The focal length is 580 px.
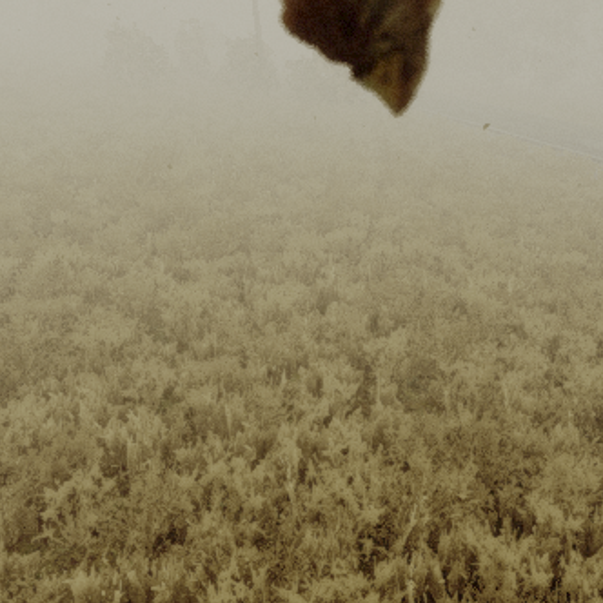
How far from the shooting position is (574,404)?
17.0ft

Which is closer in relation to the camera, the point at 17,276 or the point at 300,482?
the point at 300,482

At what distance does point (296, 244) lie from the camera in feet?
27.8

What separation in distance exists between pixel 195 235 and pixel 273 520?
492 centimetres

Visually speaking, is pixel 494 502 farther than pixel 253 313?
No

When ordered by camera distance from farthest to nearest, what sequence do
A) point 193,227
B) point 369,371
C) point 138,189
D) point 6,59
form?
point 6,59, point 138,189, point 193,227, point 369,371

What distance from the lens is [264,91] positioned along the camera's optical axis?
2627cm

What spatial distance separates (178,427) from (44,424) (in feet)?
3.33

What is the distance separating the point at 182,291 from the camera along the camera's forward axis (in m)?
7.00

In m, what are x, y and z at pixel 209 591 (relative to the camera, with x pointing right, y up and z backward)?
(-0.45, -1.55, -3.71)

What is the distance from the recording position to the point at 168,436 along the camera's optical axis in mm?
5222

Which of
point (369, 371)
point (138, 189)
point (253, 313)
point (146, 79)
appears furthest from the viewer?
point (146, 79)

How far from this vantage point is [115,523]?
471 cm

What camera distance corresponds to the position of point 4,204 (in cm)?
1023

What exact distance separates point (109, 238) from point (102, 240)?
13 centimetres

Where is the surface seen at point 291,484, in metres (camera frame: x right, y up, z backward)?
(-0.02, -1.26, -4.55)

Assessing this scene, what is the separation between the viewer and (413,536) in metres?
4.43

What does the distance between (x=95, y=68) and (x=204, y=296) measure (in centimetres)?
2815

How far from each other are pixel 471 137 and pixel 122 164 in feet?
38.4

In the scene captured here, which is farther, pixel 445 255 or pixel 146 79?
pixel 146 79

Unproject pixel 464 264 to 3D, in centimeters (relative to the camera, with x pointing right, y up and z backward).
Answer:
(249, 57, -864)
